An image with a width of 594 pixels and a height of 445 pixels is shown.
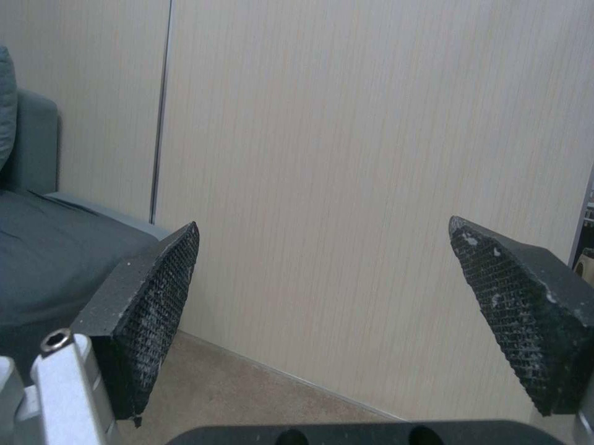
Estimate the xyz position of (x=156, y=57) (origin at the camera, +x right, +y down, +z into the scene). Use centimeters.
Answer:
(-48.0, -43.3, 102.6)

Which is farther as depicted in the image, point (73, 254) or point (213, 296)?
point (213, 296)

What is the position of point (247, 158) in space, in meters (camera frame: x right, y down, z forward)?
(-0.165, -0.165, 1.000)

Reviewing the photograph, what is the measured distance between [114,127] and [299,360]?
920 mm

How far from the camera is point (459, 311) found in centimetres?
90.9

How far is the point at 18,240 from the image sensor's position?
744mm

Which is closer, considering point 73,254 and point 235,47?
point 73,254

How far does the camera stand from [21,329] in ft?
1.862

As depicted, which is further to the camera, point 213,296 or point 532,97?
point 213,296

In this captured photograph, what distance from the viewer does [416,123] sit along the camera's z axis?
2.870ft

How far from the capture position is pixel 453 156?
862mm

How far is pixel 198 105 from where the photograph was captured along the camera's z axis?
3.333 ft

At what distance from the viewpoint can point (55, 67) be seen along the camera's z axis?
111.1 centimetres

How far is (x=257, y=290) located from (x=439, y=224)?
607mm

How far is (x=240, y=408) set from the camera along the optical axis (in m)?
0.887

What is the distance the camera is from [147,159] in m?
1.080

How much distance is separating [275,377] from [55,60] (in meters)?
1.186

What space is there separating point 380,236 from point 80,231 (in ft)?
2.939

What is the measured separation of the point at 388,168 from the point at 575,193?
1.573 ft

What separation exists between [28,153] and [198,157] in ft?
1.987

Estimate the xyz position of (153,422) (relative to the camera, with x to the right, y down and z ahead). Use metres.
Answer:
(-0.371, 0.384, 0.777)
